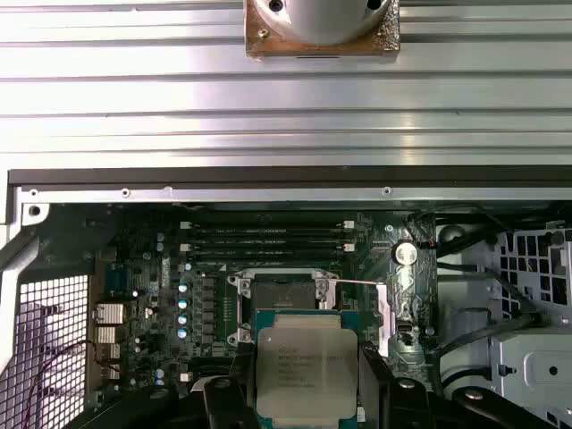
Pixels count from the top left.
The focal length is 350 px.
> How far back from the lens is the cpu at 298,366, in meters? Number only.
0.150
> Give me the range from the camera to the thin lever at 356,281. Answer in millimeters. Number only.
326
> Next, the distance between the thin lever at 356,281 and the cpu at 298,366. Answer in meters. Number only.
0.185
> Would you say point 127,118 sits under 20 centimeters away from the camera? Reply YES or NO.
NO
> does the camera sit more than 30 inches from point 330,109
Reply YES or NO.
NO
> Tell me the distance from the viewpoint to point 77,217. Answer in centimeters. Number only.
23.5
